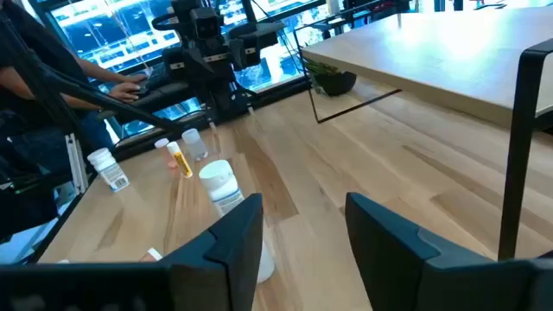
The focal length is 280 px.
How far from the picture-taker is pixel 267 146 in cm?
54.7

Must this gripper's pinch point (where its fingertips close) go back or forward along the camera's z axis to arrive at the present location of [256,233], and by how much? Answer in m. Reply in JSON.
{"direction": "back", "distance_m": 0.022}

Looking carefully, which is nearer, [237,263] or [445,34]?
[237,263]

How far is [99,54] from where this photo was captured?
5.085 ft

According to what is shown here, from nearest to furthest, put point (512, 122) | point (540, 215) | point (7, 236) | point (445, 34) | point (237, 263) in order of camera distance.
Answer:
1. point (237, 263)
2. point (512, 122)
3. point (540, 215)
4. point (445, 34)
5. point (7, 236)

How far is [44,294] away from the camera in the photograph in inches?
1.40

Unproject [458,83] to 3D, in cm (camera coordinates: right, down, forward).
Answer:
(12.5, -5.2, 19.9)

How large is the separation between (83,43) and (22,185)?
1.135 metres

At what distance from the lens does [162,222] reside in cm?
42.6

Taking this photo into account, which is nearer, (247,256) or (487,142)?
(247,256)

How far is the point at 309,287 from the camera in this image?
0.269 meters

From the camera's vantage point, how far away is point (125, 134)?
81.4cm

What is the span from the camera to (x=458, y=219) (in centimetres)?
28.9

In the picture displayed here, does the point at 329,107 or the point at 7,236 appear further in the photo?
the point at 7,236

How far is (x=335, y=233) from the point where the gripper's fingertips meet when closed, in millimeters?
223

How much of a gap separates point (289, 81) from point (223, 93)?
0.207 meters

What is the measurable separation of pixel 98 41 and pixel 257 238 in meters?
1.878

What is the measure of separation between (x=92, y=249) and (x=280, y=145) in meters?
0.345

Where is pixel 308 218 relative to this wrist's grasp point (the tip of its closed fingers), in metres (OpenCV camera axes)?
(0.022, 0.058, 0.239)

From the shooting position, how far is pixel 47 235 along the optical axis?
19.92 inches

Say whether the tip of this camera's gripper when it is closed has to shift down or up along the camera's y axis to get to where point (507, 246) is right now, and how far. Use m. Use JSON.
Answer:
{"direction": "down", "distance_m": 0.047}

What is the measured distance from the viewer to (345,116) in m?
0.564

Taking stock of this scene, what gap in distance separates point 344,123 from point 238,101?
0.319 m

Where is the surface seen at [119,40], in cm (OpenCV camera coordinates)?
(-91.2, -65.2, 155.2)

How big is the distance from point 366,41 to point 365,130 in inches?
5.95

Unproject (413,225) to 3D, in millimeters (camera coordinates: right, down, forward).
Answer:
(36, 19, 77)

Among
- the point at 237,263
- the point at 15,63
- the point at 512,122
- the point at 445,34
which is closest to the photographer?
the point at 237,263
